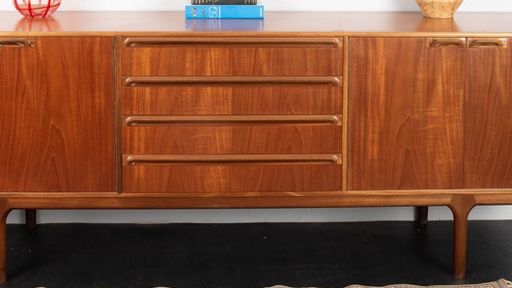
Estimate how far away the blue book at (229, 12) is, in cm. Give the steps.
Edge pixels: (184, 11), (264, 11)
Real span ≈ 28.5 cm
Span in pixels = 264 − 184 = 80 px
Focal length ≈ 860 px
Depth = focal length × real span ÷ span in pixels = 860 × 28.5 ÷ 80 = 306.4 cm
